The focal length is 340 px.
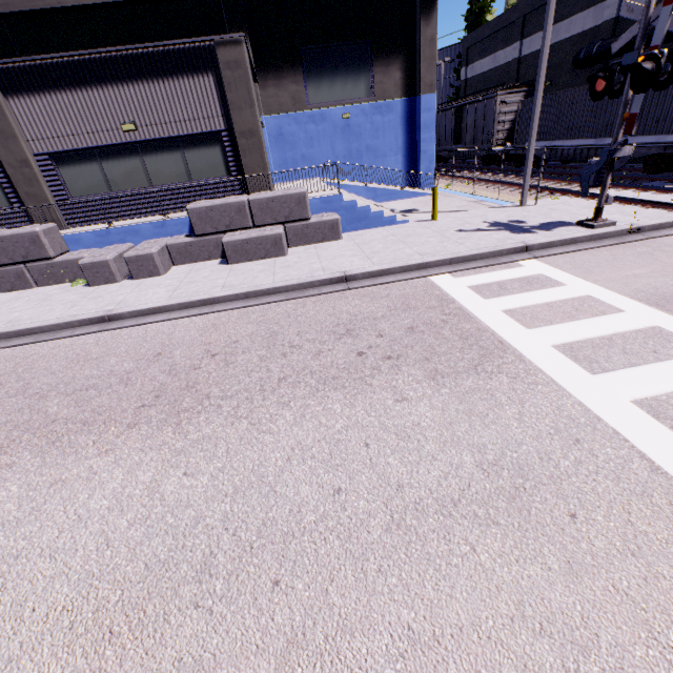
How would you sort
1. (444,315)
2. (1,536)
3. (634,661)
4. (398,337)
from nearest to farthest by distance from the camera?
(634,661), (1,536), (398,337), (444,315)

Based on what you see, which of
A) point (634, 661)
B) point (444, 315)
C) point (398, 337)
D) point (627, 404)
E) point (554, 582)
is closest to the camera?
point (634, 661)

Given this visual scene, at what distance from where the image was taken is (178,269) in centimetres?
1120

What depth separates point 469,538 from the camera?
118 inches

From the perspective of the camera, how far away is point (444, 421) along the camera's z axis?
4.25 metres

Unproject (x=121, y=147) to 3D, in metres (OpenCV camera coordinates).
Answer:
(-7.79, -6.84, 12.19)

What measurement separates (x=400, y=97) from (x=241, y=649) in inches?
949

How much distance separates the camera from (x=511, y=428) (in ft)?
13.2

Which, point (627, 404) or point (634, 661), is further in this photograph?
point (627, 404)

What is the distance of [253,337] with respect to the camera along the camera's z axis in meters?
6.89

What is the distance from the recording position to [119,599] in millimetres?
2904

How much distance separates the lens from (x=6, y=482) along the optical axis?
4242mm

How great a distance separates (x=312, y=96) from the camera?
1912 cm

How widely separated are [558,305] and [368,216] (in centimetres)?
807

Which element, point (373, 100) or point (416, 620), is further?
point (373, 100)

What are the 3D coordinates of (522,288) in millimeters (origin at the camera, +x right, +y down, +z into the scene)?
(4059, -1046, 7359)

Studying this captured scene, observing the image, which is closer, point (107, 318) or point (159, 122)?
point (107, 318)

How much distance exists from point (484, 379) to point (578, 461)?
156 cm

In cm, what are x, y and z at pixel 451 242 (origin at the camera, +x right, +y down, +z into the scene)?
(347, -284, 1015)

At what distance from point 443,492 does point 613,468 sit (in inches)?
68.8

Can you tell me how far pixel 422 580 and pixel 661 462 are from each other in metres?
2.78

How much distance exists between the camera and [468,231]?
36.0 ft

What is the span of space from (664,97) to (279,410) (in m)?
19.9
